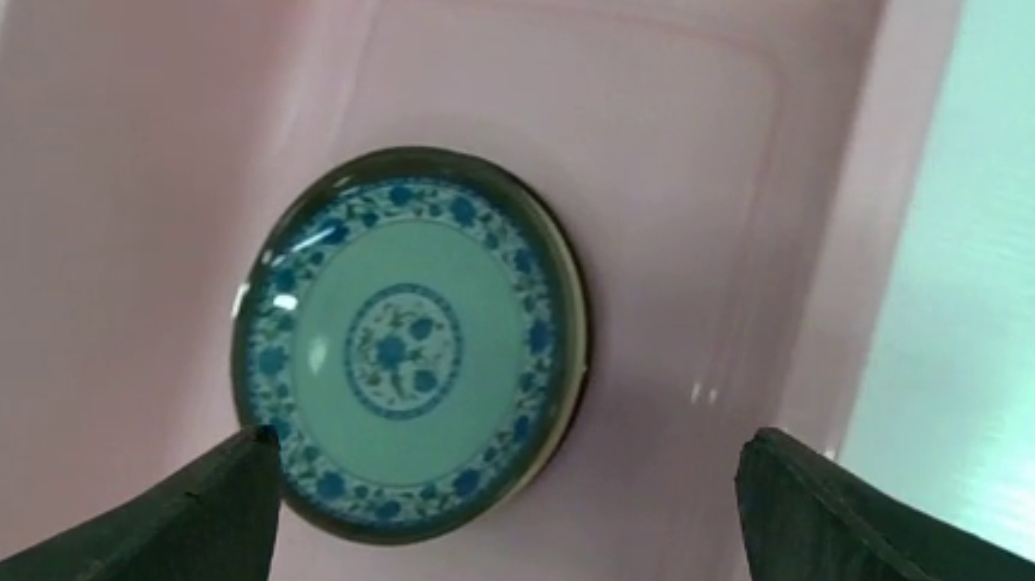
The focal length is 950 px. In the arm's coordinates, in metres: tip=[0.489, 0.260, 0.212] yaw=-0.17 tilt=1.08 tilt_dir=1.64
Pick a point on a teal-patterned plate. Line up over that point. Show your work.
Teal-patterned plate: pixel (409, 344)
Where the gripper would land: (750, 462)
Error right in the image ≈ -0.125 m
Error up in the image ≈ 0.048 m
Image right, in the arm's axes = (cos(yaw), sin(yaw)) = (cos(-0.17), sin(-0.17)) = (0.986, -0.169)
Image up, in the arm's axes = (-sin(yaw), cos(yaw)) = (0.169, 0.986)
Move = error right · image right + error up · image up = -0.125 · (0.986, -0.169) + 0.048 · (0.169, 0.986) = (-0.115, 0.068) m
Goal = tip + move = (0.489, 0.260) + (-0.115, 0.068) = (0.374, 0.328) m
Length of the move = √((-0.115)² + 0.068²) = 0.134 m
Lined up before moving (within 0.02 m)? 0.134 ≥ 0.02, so no
